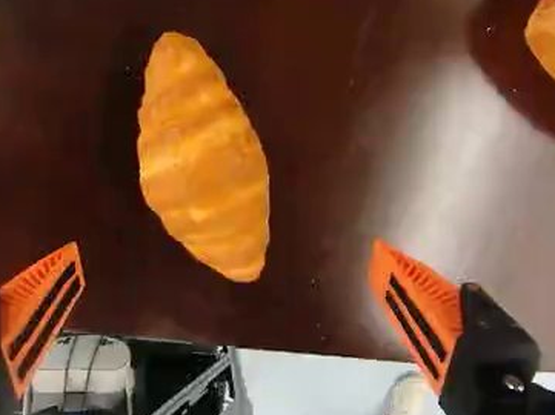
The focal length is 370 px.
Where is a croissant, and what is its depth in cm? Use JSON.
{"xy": [202, 157], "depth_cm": 17.9}
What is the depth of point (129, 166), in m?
0.222
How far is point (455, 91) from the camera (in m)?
0.232
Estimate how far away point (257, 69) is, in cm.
21.7
